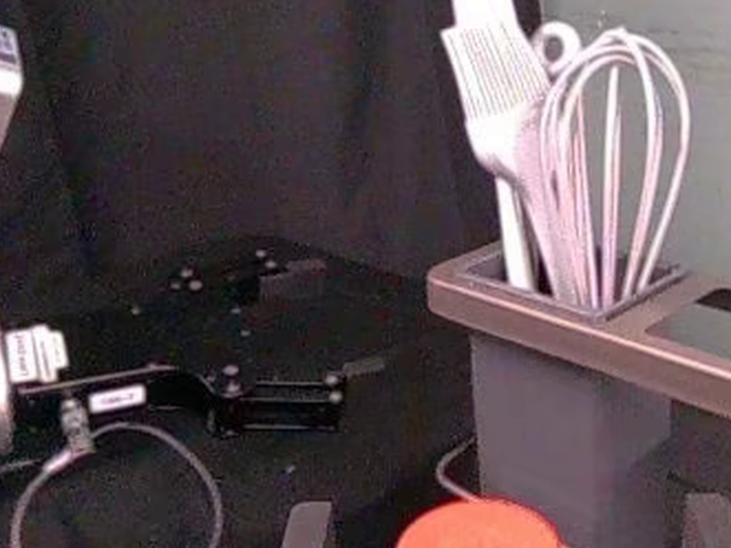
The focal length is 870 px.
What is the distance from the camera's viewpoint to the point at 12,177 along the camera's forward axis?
2.515 ft

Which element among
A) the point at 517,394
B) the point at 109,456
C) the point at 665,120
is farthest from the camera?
the point at 665,120

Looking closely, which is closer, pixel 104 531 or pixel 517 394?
pixel 517 394

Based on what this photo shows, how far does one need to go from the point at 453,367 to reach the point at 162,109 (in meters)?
0.406

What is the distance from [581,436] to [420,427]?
24.2cm

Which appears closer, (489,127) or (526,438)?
(489,127)

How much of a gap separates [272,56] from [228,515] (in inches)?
20.19

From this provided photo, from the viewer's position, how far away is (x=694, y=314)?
0.267m

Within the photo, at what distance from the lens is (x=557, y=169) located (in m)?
0.277

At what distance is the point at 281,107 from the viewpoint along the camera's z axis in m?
0.870

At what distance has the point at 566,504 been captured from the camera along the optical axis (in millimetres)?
296

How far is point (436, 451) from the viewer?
19.36 inches

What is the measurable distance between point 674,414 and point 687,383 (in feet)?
0.988

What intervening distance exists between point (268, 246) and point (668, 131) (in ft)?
1.371

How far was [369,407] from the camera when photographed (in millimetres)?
541

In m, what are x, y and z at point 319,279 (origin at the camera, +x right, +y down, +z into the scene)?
(-0.023, 0.002, 0.451)

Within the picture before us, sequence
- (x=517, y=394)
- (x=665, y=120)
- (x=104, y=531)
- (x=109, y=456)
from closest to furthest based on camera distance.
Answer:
(x=517, y=394), (x=104, y=531), (x=109, y=456), (x=665, y=120)

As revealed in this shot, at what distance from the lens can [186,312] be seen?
1.335 feet

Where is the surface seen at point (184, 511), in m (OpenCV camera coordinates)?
(-0.091, 0.121, 0.466)

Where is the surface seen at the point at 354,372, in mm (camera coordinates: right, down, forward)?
(-6, 64, 585)

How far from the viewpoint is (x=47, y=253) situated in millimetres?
802

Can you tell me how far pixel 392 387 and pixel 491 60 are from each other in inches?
12.72

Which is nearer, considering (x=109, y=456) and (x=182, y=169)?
(x=109, y=456)
